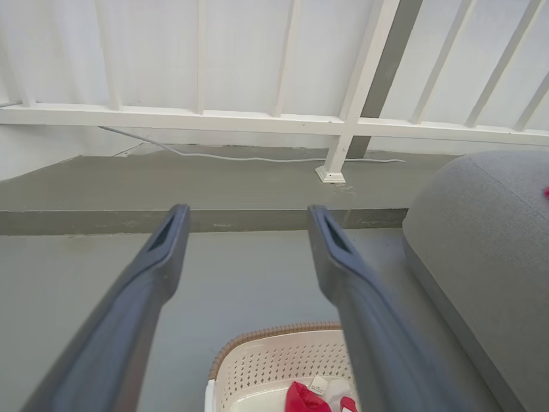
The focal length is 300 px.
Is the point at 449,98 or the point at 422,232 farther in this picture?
the point at 449,98

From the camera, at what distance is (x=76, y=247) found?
0.626 m

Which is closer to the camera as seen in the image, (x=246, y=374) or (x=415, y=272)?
(x=246, y=374)

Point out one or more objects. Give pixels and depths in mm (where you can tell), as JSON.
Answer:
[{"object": "thin cable", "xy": [243, 159]}, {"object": "white railing", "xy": [239, 117], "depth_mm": 711}, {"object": "basket", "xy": [273, 357], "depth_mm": 461}]

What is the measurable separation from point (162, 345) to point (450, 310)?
0.547 meters

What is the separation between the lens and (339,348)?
19.14 inches

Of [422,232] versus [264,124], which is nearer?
[422,232]

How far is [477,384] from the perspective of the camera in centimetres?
57.7

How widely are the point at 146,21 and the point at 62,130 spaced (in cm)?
37.4

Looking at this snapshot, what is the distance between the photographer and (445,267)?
593 millimetres

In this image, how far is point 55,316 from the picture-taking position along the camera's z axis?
50.2 cm

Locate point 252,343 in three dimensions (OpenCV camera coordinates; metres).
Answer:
(-0.032, 0.196, 0.418)

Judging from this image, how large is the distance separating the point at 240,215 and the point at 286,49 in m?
0.398

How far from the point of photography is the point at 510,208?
498mm

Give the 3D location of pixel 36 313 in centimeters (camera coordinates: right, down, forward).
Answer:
(-45.1, 20.6, 49.8)

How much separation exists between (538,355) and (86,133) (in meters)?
1.044

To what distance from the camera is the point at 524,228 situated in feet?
1.554

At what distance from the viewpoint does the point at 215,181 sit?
800mm
